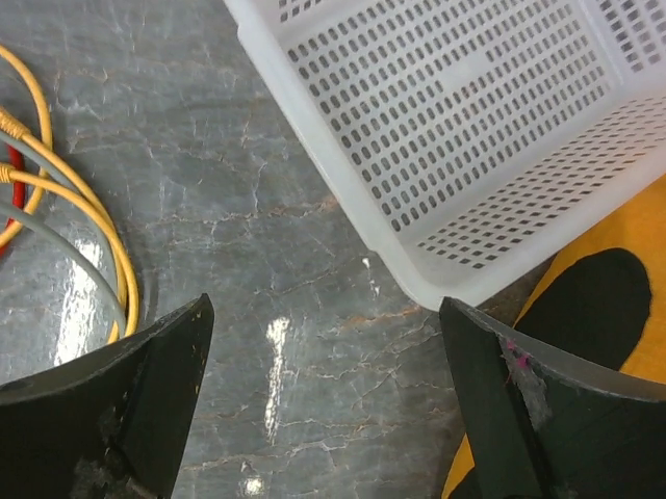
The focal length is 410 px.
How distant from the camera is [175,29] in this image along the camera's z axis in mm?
308

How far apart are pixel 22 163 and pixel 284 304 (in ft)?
0.701

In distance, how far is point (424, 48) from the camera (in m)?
0.336

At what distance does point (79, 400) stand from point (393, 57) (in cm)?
33.4

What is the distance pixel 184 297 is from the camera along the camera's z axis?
309 millimetres

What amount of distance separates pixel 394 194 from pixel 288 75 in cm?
15.0

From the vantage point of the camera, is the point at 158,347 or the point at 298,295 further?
the point at 298,295

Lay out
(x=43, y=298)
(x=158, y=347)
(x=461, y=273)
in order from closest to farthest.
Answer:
(x=158, y=347), (x=461, y=273), (x=43, y=298)

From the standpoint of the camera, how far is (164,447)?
10.5 centimetres

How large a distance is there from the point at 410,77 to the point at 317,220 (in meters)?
0.142

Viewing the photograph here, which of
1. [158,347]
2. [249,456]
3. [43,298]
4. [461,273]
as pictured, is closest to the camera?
[158,347]

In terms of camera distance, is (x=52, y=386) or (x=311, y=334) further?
(x=311, y=334)

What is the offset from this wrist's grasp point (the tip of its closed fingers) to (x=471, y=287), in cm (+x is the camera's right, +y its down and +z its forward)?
(8.5, 0.1, 9.1)

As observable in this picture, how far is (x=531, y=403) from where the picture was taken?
0.272ft

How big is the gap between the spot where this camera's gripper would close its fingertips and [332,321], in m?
0.185

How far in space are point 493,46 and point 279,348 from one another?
0.313 m

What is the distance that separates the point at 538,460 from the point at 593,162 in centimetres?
29.4

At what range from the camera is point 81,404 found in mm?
70

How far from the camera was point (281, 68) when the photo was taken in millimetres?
214

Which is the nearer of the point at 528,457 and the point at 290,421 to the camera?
the point at 528,457

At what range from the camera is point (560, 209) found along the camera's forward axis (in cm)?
27.2

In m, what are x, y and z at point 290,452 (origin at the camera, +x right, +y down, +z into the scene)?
(-0.032, 0.162, 0.324)

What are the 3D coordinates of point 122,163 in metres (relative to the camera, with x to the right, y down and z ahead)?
(-0.155, -0.065, 0.301)

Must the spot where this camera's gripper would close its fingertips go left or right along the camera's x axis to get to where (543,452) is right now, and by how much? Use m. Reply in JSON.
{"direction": "right", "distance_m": 0.043}

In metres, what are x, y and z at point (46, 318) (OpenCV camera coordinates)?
(-0.205, 0.049, 0.290)

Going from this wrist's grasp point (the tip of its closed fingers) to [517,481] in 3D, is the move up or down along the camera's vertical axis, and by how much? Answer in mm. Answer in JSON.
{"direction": "down", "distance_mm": 31}

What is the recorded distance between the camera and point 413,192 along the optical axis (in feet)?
1.122
